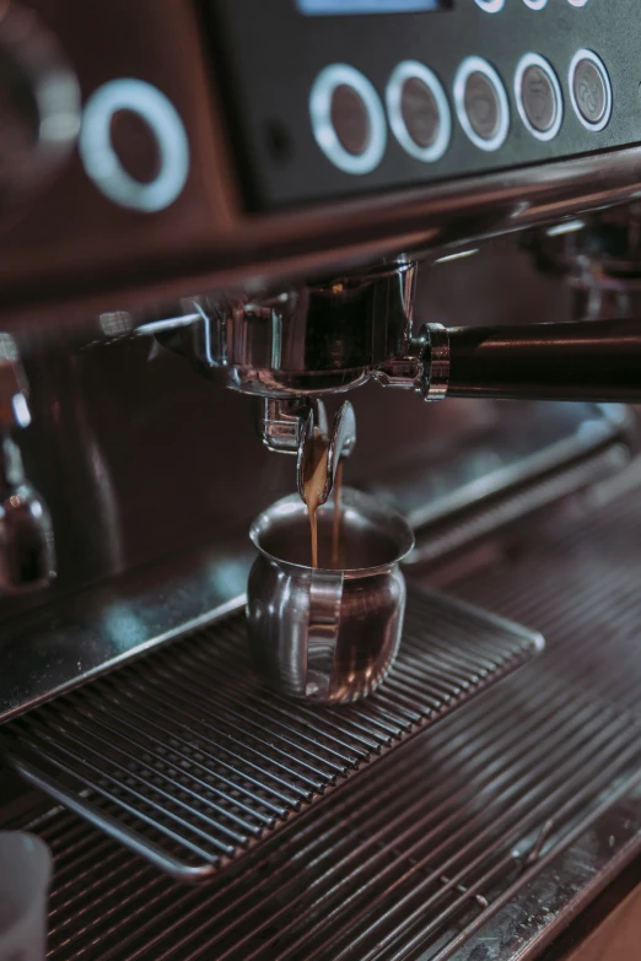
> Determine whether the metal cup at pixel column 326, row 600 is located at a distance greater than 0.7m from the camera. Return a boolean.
false
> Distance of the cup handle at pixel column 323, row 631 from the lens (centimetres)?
53.5cm
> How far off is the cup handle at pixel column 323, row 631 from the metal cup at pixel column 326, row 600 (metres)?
0.012m
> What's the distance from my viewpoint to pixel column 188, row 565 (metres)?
0.632m
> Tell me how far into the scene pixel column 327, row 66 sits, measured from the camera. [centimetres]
38.5cm
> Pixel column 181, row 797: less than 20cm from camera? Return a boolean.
false
